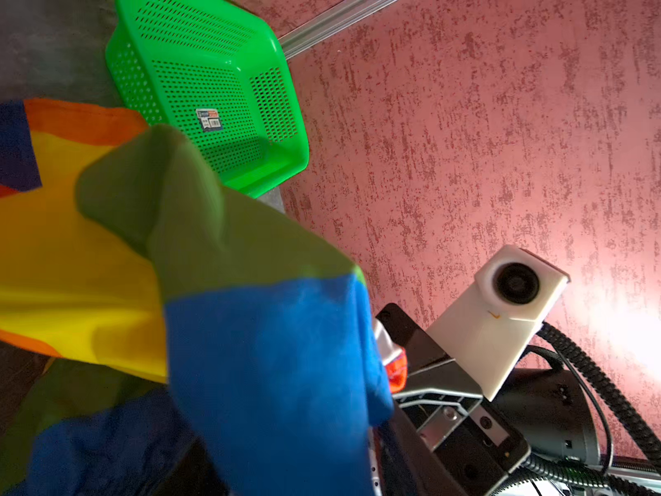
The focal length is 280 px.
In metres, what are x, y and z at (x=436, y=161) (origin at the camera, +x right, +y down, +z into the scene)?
(0.225, -0.174, 0.621)

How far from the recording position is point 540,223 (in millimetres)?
594

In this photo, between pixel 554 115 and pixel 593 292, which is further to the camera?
pixel 593 292

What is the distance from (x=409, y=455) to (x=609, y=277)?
72.6cm

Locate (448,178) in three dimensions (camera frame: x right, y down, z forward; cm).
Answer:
(25.0, -14.0, 62.2)

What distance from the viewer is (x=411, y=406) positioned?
6.20 inches

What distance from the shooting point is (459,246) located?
2.140 feet

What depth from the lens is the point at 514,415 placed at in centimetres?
21.1

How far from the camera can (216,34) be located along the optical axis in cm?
44.5

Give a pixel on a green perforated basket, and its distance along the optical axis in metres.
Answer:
(205, 86), 0.474 metres

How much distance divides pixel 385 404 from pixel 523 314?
11.7 cm

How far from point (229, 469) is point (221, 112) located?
555 mm

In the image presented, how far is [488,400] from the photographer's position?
0.175 m

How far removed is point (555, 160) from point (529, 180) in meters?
0.049

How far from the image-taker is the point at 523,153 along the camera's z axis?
572 millimetres

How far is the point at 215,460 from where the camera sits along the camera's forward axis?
6.5 centimetres

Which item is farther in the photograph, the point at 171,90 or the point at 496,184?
the point at 496,184

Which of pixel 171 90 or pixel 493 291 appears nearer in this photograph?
pixel 493 291
